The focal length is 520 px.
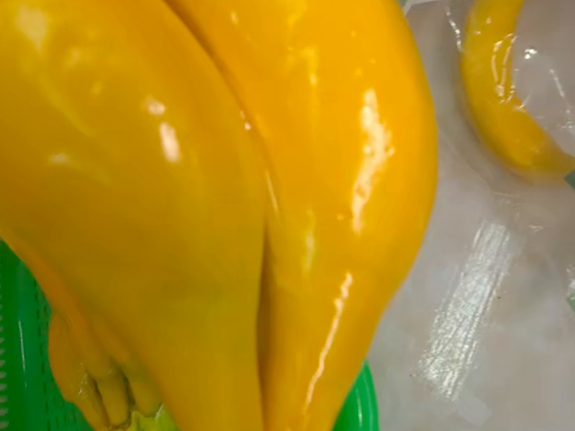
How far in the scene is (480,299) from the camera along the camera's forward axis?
0.32 m

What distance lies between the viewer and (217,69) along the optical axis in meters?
0.06

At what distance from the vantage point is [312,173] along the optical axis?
0.218ft

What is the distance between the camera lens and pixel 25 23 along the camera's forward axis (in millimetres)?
48

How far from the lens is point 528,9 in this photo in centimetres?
34.4
